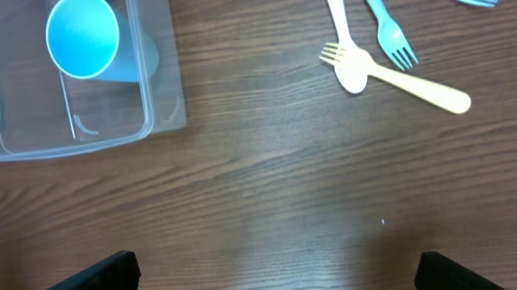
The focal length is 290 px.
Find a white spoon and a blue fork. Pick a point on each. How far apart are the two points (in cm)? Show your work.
White spoon: pixel (352, 78), depth ≈ 30.4 cm
Blue fork: pixel (395, 45), depth ≈ 29.7 cm
Difference across the image ≈ 5.2 cm
Depth difference = 30.4 - 29.7 = 0.7 cm
Straight-line distance = sqrt(difference across the image^2 + depth difference^2) = sqrt(5.2^2 + 0.7^2) = 5.2 cm
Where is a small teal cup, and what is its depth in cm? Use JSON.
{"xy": [89, 42], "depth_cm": 29.5}
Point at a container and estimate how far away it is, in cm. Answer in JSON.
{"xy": [60, 116], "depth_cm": 37.9}
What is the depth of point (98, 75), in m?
0.27
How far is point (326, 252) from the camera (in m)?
0.34
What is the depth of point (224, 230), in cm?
35.9
